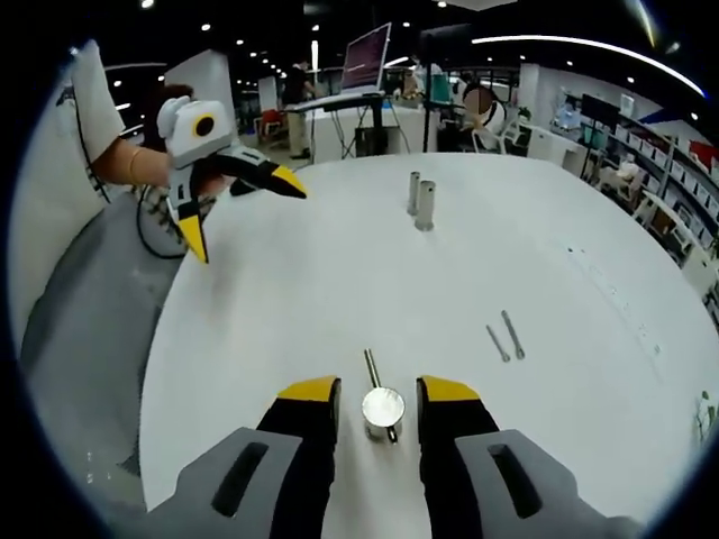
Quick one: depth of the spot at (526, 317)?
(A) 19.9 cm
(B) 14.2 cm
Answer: (A) 19.9 cm
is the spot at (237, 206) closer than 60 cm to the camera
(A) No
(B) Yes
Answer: (B) Yes
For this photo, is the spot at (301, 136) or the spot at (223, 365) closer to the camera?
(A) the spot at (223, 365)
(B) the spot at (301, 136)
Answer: (A) the spot at (223, 365)
